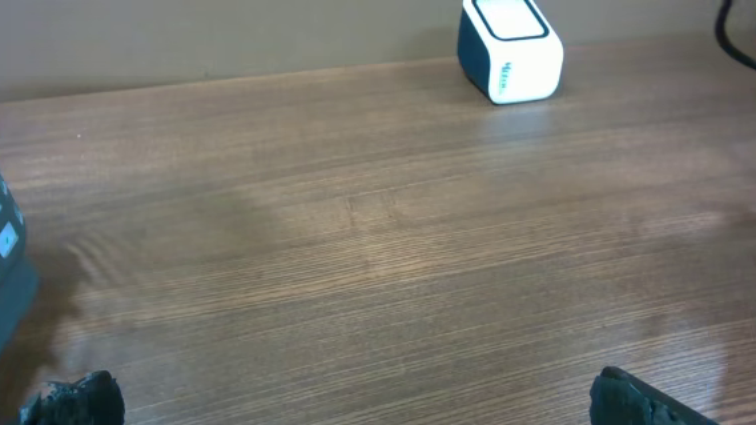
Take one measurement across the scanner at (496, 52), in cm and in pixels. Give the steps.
Actual size: about 12.3 cm
Edges: (457, 52), (563, 52)
Size in pixels = 563 - 457 = 106 px
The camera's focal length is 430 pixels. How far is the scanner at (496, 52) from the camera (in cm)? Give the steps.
Distance from the camera = focal length * actual size / size in pixels = 430 * 12.3 / 106 = 49.9 cm
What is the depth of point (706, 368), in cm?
24.9
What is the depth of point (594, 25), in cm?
61.4
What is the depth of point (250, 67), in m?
0.553
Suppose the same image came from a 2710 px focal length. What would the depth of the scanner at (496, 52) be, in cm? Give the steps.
Distance from the camera = focal length * actual size / size in pixels = 2710 * 12.3 / 106 = 314.5 cm
